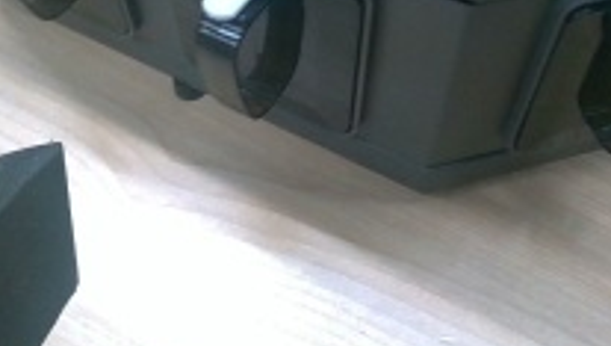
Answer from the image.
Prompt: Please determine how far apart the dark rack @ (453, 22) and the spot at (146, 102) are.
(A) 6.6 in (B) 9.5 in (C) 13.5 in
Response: A

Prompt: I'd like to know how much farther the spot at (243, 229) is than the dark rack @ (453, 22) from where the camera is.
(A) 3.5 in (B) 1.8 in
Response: A

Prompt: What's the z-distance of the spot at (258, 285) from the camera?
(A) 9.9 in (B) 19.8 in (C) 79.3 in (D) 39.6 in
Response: A

